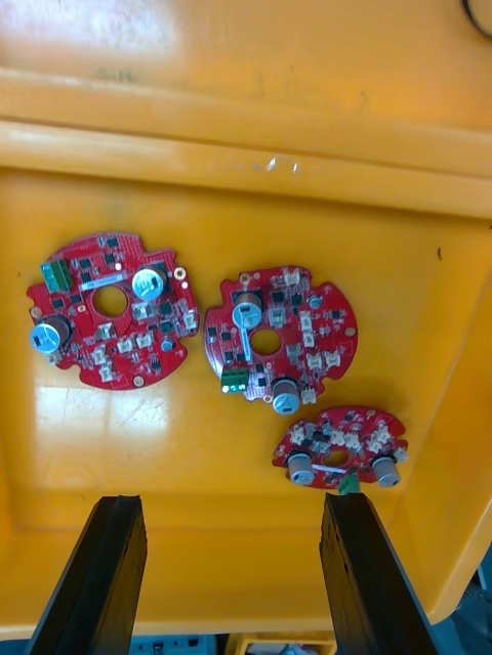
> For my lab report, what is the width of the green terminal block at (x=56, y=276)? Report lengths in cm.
1.3cm, roughly.
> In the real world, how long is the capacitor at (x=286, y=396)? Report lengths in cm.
Estimated 2.2cm.
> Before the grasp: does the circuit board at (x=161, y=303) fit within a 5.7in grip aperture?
yes
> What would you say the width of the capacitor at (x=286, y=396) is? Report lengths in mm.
I'd say 15mm.
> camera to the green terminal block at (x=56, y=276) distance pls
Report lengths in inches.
Somewhere near 8.3in.
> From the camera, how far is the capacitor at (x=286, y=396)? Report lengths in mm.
It's 242mm away.
